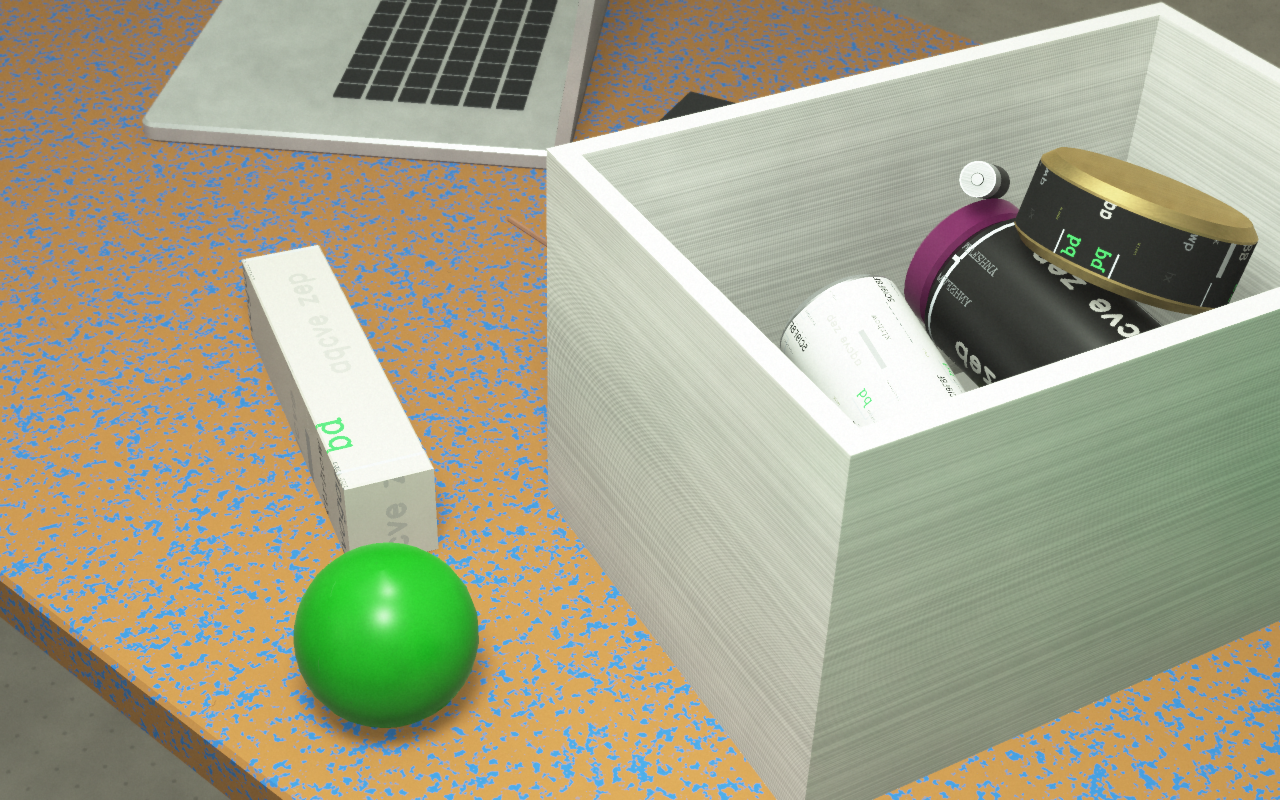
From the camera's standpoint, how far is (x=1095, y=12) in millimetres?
2569

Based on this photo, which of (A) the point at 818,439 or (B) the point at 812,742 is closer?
(A) the point at 818,439

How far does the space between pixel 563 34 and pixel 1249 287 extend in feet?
1.591

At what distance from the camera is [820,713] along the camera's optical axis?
57.1 cm

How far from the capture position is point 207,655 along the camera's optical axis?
26.19 inches

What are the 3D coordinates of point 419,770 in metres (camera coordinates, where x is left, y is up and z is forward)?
(0.079, -0.133, 0.623)

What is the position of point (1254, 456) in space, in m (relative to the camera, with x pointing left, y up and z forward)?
(-0.218, -0.020, 0.616)

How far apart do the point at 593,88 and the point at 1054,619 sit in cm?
53.7

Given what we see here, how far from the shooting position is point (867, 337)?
0.664 metres

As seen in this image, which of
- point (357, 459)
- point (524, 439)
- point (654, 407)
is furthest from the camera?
point (524, 439)

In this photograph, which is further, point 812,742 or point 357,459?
point 357,459

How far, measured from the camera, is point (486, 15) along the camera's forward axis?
3.578 feet

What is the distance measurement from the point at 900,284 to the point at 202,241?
0.368 metres

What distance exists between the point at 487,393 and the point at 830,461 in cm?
31.4

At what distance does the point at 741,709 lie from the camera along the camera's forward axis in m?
0.623

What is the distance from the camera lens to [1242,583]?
664 mm

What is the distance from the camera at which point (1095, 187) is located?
0.621 metres
